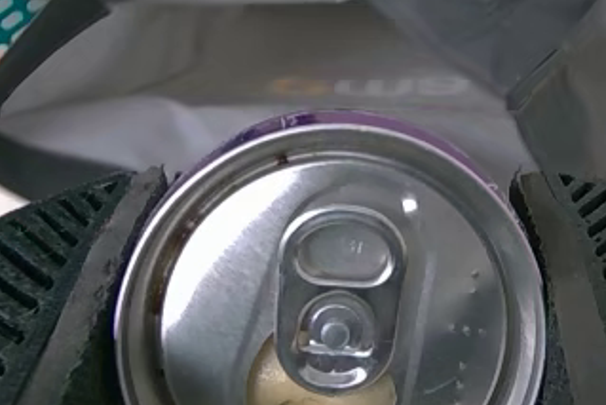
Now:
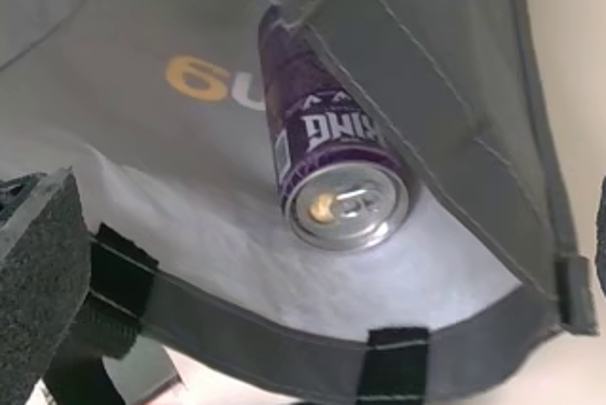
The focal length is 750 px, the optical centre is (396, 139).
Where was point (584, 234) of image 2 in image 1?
out of view
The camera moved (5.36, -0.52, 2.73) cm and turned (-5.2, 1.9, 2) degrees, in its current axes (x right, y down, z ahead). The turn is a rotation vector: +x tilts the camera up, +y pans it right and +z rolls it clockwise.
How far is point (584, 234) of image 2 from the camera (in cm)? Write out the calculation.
Match in image 1: out of view, so can't triangulate
Depth ≈ 37.6 cm
